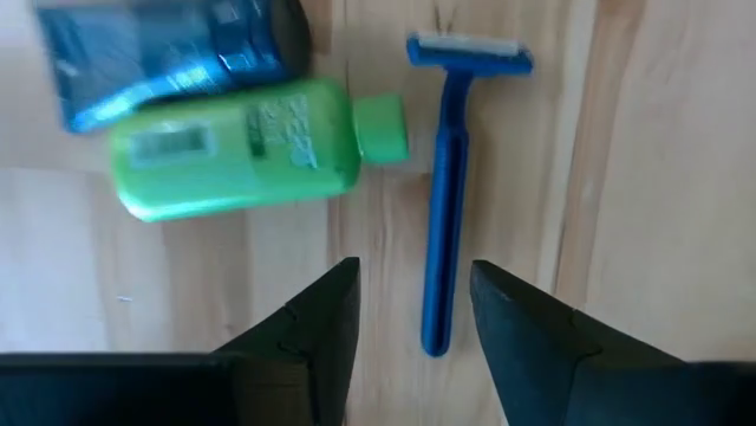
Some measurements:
Input: Say the move that gets the fingers lined up with the blue tube located at (167, 53).
Output: Left by 75 millimeters; up by 62 millimeters
Input: I'm trying to aim at the green mini bottle located at (254, 147) — tell me the sideways and up/down shift.
Output: Left by 49 millimeters; up by 35 millimeters
Input: remaining end effector advance to the green mini bottle located at (254, 147)?
Output: About 21 millimeters
Input: To center the gripper's aim on the blue razor located at (443, 191), which vertical direction in the camera picture?
Output: Up
